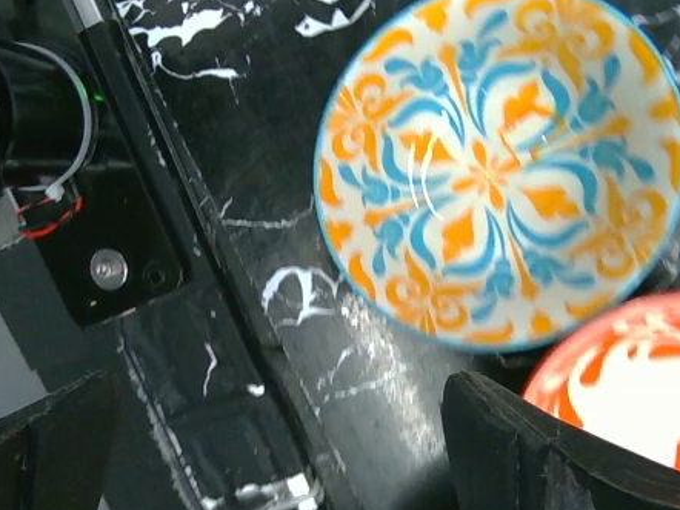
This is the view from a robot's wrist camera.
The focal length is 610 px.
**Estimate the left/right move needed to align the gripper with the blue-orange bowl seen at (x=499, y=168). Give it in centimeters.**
Right: 8.4 centimeters.

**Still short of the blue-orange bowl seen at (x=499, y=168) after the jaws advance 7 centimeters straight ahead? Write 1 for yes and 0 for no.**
1

